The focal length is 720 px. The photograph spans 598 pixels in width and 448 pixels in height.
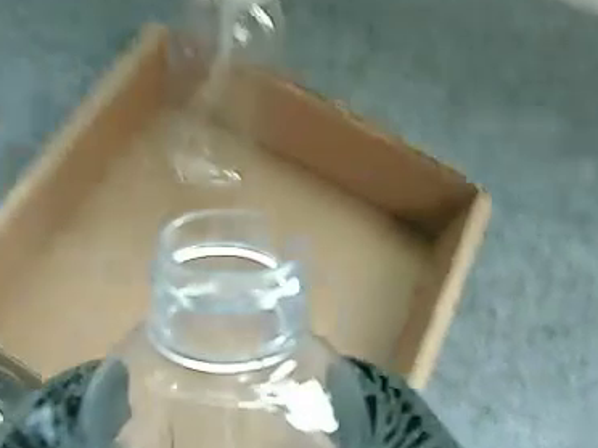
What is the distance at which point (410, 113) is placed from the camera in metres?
0.359

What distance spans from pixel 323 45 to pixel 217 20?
0.450ft

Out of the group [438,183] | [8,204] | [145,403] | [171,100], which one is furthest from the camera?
[171,100]

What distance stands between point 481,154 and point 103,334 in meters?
0.198

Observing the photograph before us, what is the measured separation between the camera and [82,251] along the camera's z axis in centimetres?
28.5

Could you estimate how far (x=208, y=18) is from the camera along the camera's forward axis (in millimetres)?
239

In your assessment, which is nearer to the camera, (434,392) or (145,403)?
(145,403)

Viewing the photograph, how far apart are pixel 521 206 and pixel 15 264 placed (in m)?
0.226

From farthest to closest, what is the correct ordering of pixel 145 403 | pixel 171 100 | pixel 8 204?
pixel 171 100 > pixel 8 204 > pixel 145 403

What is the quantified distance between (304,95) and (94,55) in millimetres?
106

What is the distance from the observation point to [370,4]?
388mm

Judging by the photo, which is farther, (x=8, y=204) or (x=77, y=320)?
(x=77, y=320)

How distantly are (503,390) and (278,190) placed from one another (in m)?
0.125

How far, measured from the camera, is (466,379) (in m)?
0.298

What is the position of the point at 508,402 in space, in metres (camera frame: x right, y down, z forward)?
(0.084, 0.072, 0.297)

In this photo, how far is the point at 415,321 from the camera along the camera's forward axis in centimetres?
28.5

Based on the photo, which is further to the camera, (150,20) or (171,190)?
(150,20)

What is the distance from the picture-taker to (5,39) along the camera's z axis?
326 millimetres

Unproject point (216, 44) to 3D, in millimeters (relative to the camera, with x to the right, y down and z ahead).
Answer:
(-28, -61, 245)

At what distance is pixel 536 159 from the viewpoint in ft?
1.190

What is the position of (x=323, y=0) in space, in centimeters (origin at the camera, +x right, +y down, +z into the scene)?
(1.3, -11.6, 38.1)

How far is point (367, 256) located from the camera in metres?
0.313

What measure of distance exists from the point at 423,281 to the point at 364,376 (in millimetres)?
197
